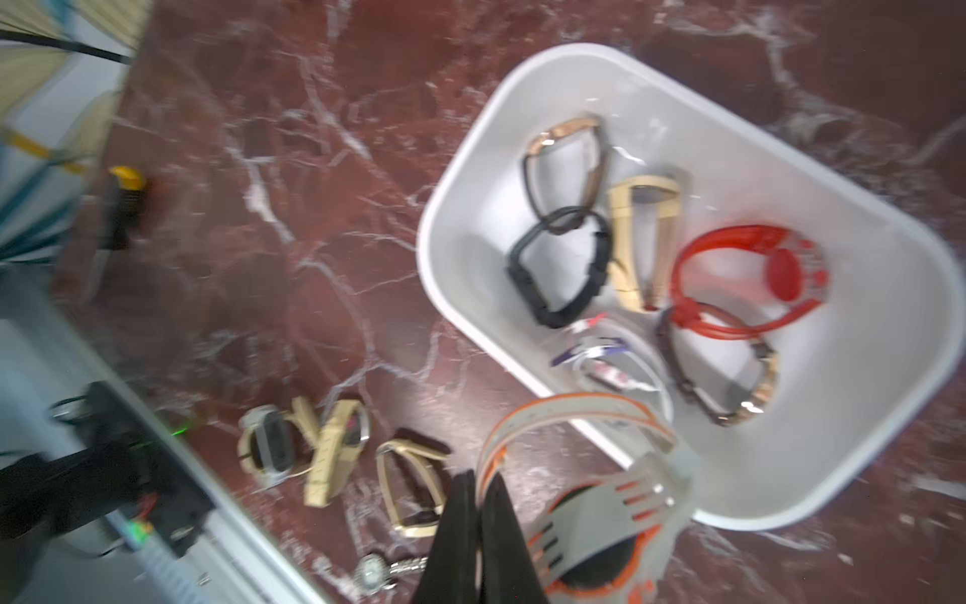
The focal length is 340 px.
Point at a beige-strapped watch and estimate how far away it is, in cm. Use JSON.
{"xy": [622, 269], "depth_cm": 21.4}
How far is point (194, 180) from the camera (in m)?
0.344
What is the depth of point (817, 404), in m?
0.185
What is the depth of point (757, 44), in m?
0.216
